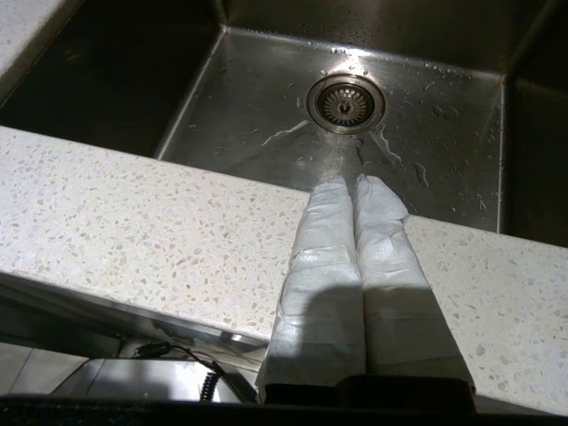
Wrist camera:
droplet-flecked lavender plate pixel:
Droplet-flecked lavender plate not visible
depth at the point at (493, 67):
59.1 centimeters
farther from camera (the point at (546, 349) vs the point at (72, 201)):
The point at (72, 201)
